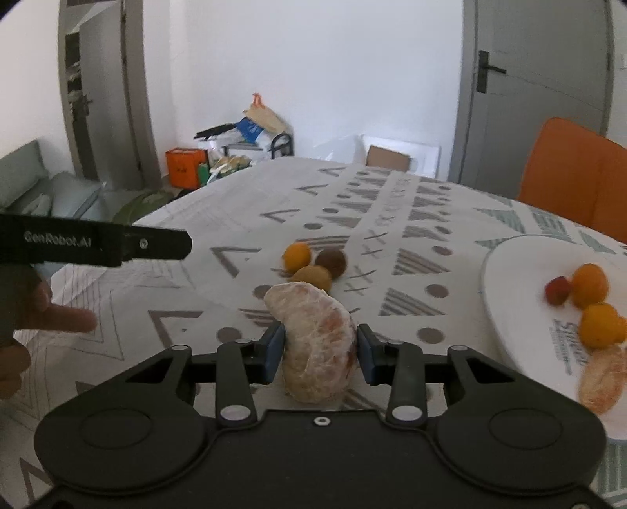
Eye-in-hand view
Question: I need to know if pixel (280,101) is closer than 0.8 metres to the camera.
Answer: nope

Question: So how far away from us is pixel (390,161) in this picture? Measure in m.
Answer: 1.577 metres.

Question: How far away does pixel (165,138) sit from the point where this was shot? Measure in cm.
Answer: Somewhere near 223.6 centimetres.

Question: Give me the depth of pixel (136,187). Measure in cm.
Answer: Approximately 239.7 centimetres.

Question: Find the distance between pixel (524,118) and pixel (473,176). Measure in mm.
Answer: Around 457 millimetres.

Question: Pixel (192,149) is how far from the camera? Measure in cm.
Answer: I'd say 217.8 centimetres.

